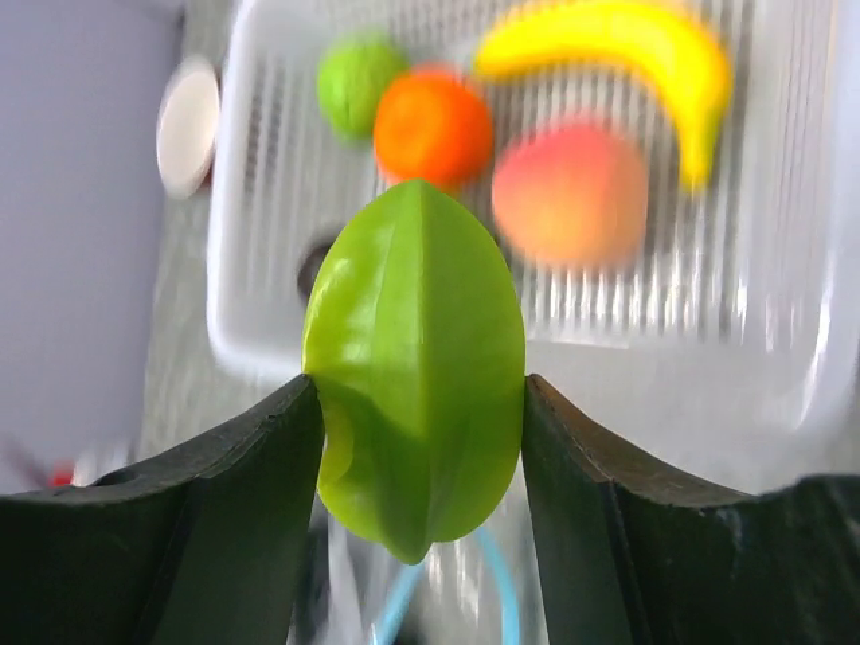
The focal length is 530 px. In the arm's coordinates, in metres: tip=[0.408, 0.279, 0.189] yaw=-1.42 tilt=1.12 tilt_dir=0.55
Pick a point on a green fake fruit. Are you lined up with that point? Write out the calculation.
Green fake fruit: pixel (413, 343)
Spot straight below the gripper: (421, 385)
Offset right in the picture ≈ 0.021 m
Offset up in the picture ≈ 0.010 m
Picture right, in the arm's axes = (cos(yaw), sin(yaw)) = (cos(-1.42), sin(-1.42)) = (0.150, -0.989)
Picture up, in the arm's axes = (-sin(yaw), cos(yaw)) = (0.989, 0.150)
Move = offset right × picture right + offset up × picture up = 0.021 × (0.150, -0.989) + 0.010 × (0.989, 0.150) = (0.013, -0.019) m
New position = tip + move = (0.408, 0.279) + (0.013, -0.019) = (0.421, 0.260) m
Distance to move = √(0.013² + (-0.019)²) = 0.023 m
Lined up (within 0.02 m)? 0.023 ≥ 0.02, so no
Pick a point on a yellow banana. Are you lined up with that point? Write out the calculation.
Yellow banana: pixel (649, 39)
Spot straight below the gripper: (421, 385)
Offset right in the picture ≈ 0.027 m
Offset up in the picture ≈ 0.161 m
Picture right, in the arm's axes = (cos(yaw), sin(yaw)) = (cos(-1.42), sin(-1.42)) = (0.150, -0.989)
Picture up, in the arm's axes = (-sin(yaw), cos(yaw)) = (0.989, 0.150)
Move = offset right × picture right + offset up × picture up = 0.027 × (0.150, -0.989) + 0.161 × (0.989, 0.150) = (0.163, -0.003) m
New position = tip + move = (0.408, 0.279) + (0.163, -0.003) = (0.571, 0.276) m
Distance to move = √(0.163² + (-0.003)²) = 0.163 m
Lined up (within 0.02 m)? 0.163 ≥ 0.02, so no
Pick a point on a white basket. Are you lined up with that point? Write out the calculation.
White basket: pixel (727, 278)
Spot straight below the gripper: (421, 385)
Offset right in the picture ≈ 0.047 m
Offset up in the picture ≈ 0.049 m
Picture right, in the arm's axes = (cos(yaw), sin(yaw)) = (cos(-1.42), sin(-1.42)) = (0.150, -0.989)
Picture up, in the arm's axes = (-sin(yaw), cos(yaw)) = (0.989, 0.150)
Move = offset right × picture right + offset up × picture up = 0.047 × (0.150, -0.989) + 0.049 × (0.989, 0.150) = (0.056, -0.039) m
New position = tip + move = (0.408, 0.279) + (0.056, -0.039) = (0.464, 0.240) m
Distance to move = √(0.056² + (-0.039)²) = 0.068 m
Lined up (within 0.02 m)? 0.068 ≥ 0.02, so no
